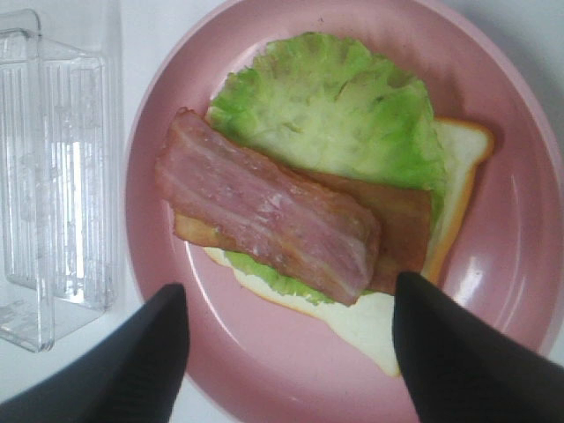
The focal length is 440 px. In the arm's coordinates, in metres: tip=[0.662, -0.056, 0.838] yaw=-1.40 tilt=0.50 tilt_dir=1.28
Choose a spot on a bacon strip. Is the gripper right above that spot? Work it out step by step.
Bacon strip: pixel (306, 229)
Spot straight below the gripper: (346, 254)
Error right in the picture: about -0.018 m
Error up in the picture: about 0.008 m
Picture right, in the arm's axes = (cos(yaw), sin(yaw)) = (cos(-1.40), sin(-1.40)) = (0.170, -0.985)
Picture up, in the arm's axes = (-sin(yaw), cos(yaw)) = (0.985, 0.170)
Move = error right * picture right + error up * picture up = -0.018 * (0.170, -0.985) + 0.008 * (0.985, 0.170) = (0.005, 0.019) m
New position = tip + move = (0.662, -0.056) + (0.005, 0.019) = (0.667, -0.037) m
Length of the move = sqrt(0.005^2 + 0.019^2) = 0.01965 m
Lined up (within 0.02 m)? 0.01965 < 0.02, so yes
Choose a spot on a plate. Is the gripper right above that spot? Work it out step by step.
Plate: pixel (269, 361)
Spot straight below the gripper: (346, 254)
Error right in the picture: about -0.049 m
Error up in the picture: about -0.072 m
Picture right, in the arm's axes = (cos(yaw), sin(yaw)) = (cos(-1.40), sin(-1.40)) = (0.170, -0.985)
Picture up, in the arm's axes = (-sin(yaw), cos(yaw)) = (0.985, 0.170)
Move = error right * picture right + error up * picture up = -0.049 * (0.170, -0.985) + (-0.072) * (0.985, 0.170) = (-0.079, 0.036) m
New position = tip + move = (0.662, -0.056) + (-0.079, 0.036) = (0.583, -0.020) m
Length of the move = sqrt((-0.079)^2 + 0.036^2) = 0.087 m
Lined up (within 0.02 m)? 0.087 >= 0.02, so no
